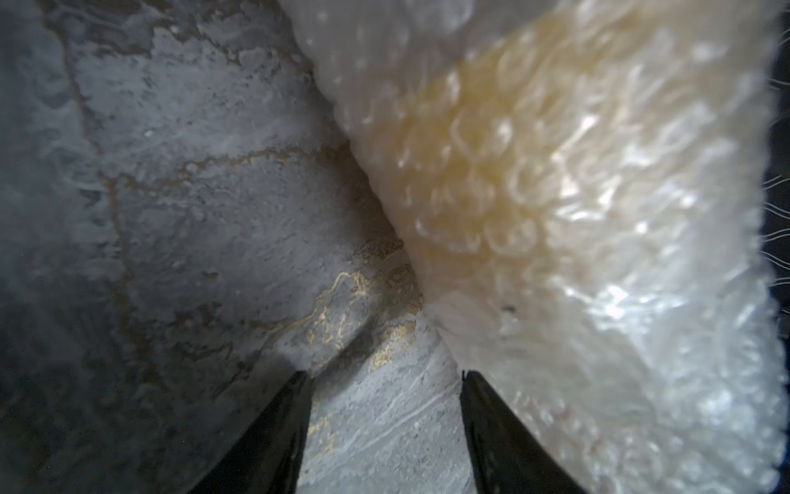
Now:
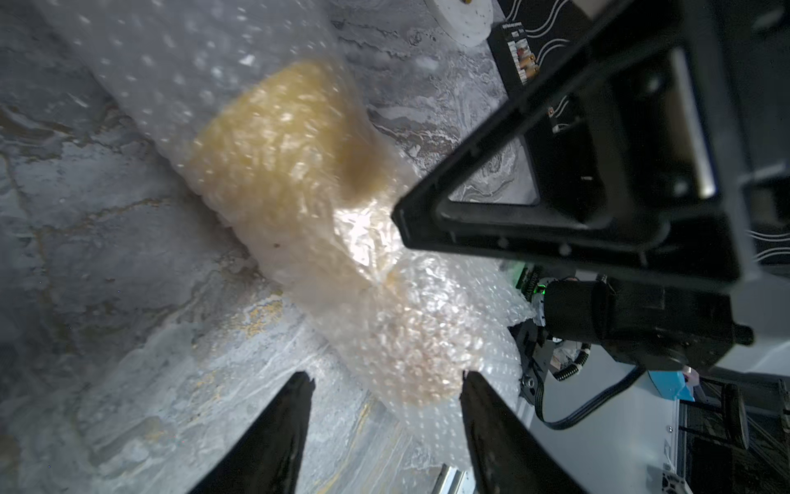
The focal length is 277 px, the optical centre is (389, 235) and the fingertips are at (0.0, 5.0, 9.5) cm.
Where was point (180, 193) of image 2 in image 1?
[314, 146]
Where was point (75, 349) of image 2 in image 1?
[157, 378]
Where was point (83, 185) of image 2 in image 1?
[181, 111]
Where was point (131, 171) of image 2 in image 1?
[251, 97]
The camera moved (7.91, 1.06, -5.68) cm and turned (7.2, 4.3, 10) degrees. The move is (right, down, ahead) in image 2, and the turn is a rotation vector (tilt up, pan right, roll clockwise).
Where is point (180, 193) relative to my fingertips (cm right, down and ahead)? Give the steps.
Match in image 1: (314, 146)
Lens distortion: small
Without the rotation = (314, 146) rotated by (-7.2, -4.3, -10) degrees = (282, 197)
Shift in x = 282 - 180 = 102 px
Pixels from centre = 282 - 389 = -107 px
Depth = (focal length * move right - pixels from centre * move ahead) / shift = (277 * 7.91 - (-107) * (-5.68)) / 102 = (2191.07 - 607.76) / 102 = 1583.31 / 102 = 15.5 cm
Right of the camera ≈ -11.7 cm
Down from the camera ≈ -2.2 cm
Offset = (right, down, depth) - fingertips = (-11.7, -2.2, 15.5) - (0.0, 5.0, 9.5) = (-11.7, -7.2, 6.0) cm
Between the fingers? no
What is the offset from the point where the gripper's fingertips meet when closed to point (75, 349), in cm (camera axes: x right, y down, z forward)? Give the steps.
Match in image 1: (157, 378)
Lens distortion: small
Without the rotation = (157, 378) rotated by (-7.2, -4.3, -10) degrees = (132, 486)
Shift in y = 486 - 349 = 137 px
Pixels from centre = 486 - 235 = 251 px
Depth = (focal length * move down - pixels from centre * move ahead) / shift = (277 * 1.06 - 251 * (-5.68)) / 137 = (293.62 - (-1425.68)) / 137 = 1719.3 / 137 = 12.5 cm
Right of the camera ≈ -14.3 cm
Down from the camera ≈ 4.9 cm
Offset = (right, down, depth) - fingertips = (-14.3, 4.9, 12.5) - (0.0, 5.0, 9.5) = (-14.3, -0.1, 3.0) cm
Between the fingers? no
